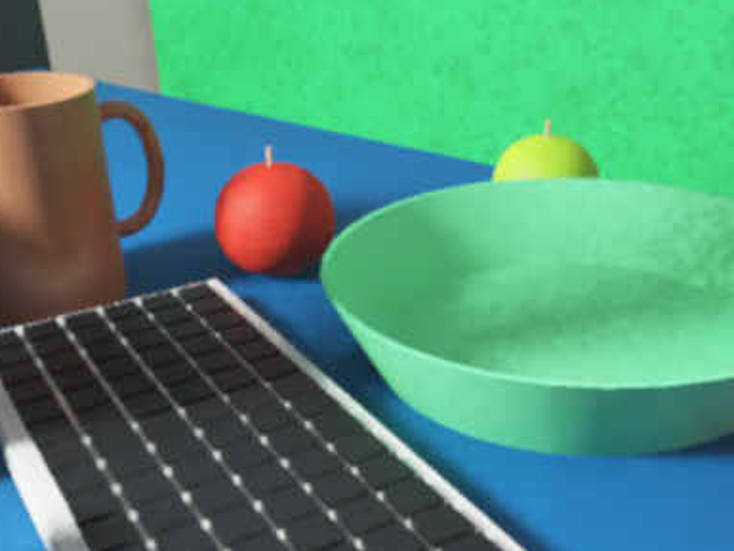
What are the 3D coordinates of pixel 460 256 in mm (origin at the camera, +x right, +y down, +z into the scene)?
(51, -10, 556)

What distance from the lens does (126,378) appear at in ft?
1.436

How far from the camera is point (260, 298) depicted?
1.802 feet

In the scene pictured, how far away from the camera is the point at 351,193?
70.3cm

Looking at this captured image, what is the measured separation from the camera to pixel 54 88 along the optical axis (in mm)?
556

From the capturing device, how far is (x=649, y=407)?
366 mm

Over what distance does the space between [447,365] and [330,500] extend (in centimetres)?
6.7

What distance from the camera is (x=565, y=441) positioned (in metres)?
0.389

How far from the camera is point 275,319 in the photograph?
524 mm

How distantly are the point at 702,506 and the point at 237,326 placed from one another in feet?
0.741

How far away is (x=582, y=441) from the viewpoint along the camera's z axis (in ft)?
1.270

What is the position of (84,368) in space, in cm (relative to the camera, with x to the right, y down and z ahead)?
(-12.2, 4.1, 44.8)

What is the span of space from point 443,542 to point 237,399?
0.409 ft
